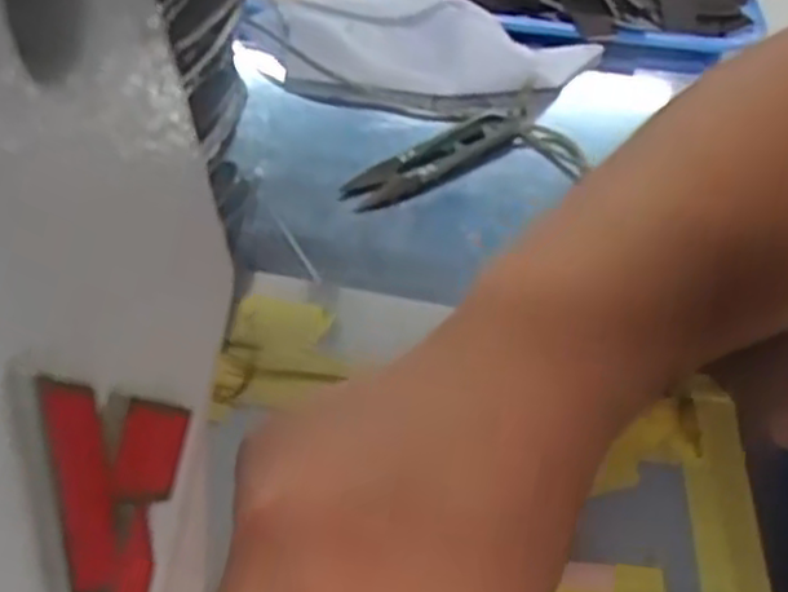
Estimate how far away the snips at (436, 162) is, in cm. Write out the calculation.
Opposite edges: (343, 201), (520, 115)
Real size ≈ 9.5 cm
Size in the image = sqrt((520 - 343)^2 + (201 - 115)^2) = 197 px
Focal length ≈ 890 px
Depth = focal length * real size / size in the image = 890 * 9.5 / 197 = 42.9 cm
